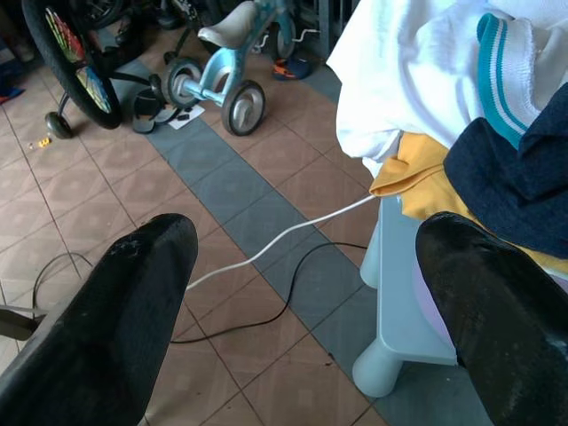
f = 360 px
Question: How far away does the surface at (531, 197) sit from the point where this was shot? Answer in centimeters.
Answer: Approximately 20.2 cm.

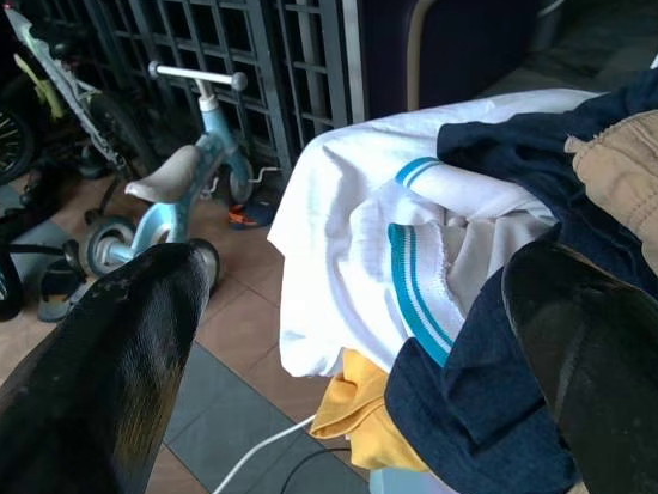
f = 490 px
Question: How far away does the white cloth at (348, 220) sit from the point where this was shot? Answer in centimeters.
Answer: Approximately 37.3 cm.

